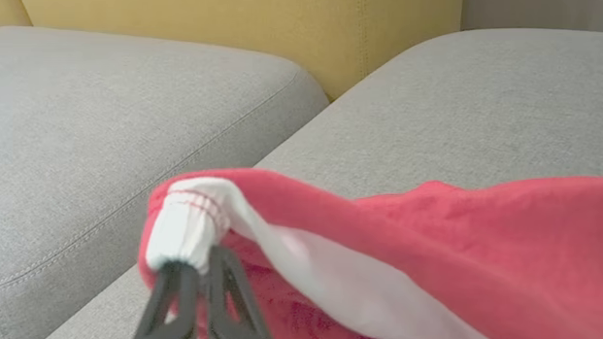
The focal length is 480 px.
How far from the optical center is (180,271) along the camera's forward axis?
8.8 centimetres

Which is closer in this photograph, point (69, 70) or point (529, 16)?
point (69, 70)

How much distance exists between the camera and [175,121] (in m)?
0.57

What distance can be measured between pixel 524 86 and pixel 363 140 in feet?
0.50

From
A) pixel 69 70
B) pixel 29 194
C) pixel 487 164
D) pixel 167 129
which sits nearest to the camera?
pixel 487 164

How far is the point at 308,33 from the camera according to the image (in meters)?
0.74

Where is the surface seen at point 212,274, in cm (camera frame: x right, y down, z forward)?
(-1.7, 2.0, 8.8)

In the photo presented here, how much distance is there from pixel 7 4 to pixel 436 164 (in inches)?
57.22

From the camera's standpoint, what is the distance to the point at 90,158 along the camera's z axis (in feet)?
1.71

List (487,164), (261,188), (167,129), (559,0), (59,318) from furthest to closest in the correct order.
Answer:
(559,0)
(167,129)
(59,318)
(487,164)
(261,188)

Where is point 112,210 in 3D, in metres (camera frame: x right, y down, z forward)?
(-0.198, 0.042, 0.475)

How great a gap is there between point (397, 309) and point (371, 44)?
0.63 m

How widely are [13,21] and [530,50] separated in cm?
142.1

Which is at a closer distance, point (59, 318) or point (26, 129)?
point (59, 318)

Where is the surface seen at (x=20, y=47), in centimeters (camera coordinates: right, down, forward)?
(-59.3, -26.9, 94.6)

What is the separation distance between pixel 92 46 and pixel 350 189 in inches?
27.40

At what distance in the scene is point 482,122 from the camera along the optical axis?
16.87 inches

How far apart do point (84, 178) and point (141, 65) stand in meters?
0.28

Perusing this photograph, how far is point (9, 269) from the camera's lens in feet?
1.35

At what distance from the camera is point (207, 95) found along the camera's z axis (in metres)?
0.62

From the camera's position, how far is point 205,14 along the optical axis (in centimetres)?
84.8

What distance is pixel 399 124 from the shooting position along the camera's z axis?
452mm

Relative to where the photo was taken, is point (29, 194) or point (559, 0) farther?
point (559, 0)
